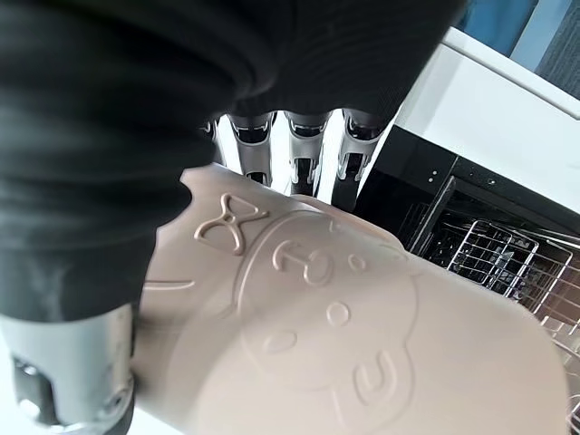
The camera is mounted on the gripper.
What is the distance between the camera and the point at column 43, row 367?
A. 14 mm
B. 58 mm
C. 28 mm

B.

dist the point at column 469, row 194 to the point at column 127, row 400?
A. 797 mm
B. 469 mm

B.

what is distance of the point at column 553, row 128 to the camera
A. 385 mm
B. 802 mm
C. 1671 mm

A.

